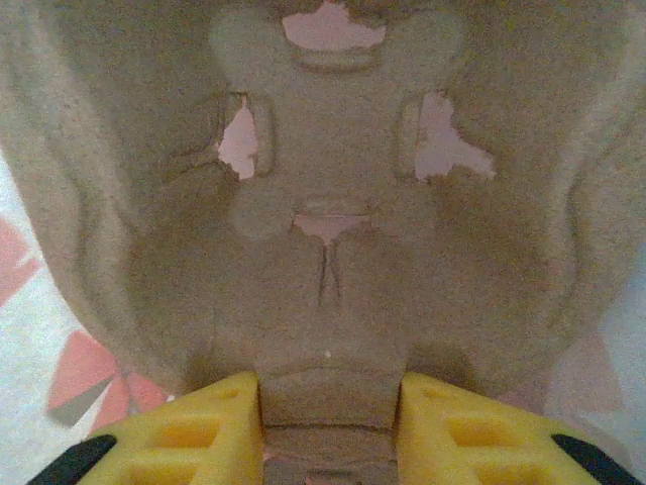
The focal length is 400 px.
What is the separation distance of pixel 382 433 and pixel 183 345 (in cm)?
4.8

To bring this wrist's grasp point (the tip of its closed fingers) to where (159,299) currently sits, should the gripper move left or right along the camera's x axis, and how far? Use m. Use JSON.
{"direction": "left", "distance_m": 0.038}

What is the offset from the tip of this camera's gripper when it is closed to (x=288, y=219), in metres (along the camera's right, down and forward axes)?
(-0.011, -0.042, 0.016)

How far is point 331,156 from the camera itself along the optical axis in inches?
4.19

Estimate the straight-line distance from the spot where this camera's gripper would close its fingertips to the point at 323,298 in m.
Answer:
0.022

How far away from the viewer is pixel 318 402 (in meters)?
0.084

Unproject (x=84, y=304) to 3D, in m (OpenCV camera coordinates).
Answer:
(-0.048, 0.012, 0.079)

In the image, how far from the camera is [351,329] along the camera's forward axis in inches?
3.45

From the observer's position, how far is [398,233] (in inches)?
4.31

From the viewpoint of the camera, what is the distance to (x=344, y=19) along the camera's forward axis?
0.092 m

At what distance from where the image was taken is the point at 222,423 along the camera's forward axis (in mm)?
68

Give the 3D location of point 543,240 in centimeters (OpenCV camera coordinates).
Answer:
(4.4, -0.1, 7.9)

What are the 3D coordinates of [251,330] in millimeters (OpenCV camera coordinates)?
(-16, 19, 89)

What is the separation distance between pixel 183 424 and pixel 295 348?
1.01 inches

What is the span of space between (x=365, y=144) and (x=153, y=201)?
5.5cm

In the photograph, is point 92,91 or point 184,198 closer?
point 92,91

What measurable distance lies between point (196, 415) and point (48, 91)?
0.062m

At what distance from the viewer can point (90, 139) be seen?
71mm

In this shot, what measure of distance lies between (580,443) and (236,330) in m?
0.067

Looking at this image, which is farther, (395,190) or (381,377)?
(395,190)

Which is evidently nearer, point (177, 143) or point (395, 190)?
point (177, 143)

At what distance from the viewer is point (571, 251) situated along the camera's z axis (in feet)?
0.254

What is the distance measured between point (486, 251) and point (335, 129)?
0.048 m

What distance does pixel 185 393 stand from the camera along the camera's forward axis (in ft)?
0.284
